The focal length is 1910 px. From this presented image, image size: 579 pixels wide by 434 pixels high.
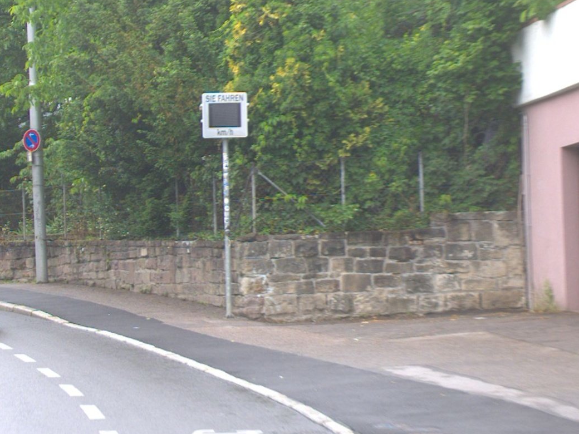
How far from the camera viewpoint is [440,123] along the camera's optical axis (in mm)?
27727

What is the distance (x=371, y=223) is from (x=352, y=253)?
1.70ft

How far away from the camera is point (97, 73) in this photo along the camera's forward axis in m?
30.7

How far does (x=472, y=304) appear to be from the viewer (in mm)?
26410

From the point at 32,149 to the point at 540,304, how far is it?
17698mm

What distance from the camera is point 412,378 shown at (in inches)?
670

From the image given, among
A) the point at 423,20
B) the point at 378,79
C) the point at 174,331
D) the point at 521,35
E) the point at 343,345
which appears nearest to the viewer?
the point at 343,345

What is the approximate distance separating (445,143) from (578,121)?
10.8ft

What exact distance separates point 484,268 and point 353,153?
2503 mm

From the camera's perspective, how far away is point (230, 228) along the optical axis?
2884cm

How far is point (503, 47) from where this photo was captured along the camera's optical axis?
2628cm

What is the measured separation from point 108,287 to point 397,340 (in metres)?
11.9

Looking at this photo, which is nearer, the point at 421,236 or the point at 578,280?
the point at 578,280

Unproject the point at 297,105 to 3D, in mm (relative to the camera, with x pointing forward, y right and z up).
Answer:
(26735, 104, 1549)

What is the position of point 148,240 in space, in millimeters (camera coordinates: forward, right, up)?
(31917, -2352, -396)

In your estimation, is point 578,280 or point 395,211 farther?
point 395,211

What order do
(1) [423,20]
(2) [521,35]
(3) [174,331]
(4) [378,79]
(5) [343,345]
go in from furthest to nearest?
1. (1) [423,20]
2. (4) [378,79]
3. (2) [521,35]
4. (3) [174,331]
5. (5) [343,345]

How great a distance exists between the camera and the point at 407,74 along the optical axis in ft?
91.2

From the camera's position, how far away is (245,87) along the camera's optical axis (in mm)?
26870

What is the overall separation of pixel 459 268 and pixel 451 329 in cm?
365

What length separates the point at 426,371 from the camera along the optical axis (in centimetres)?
1774

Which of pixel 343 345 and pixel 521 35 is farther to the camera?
pixel 521 35

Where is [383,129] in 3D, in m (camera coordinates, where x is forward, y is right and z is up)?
(27.07, 1.33, 1.22)
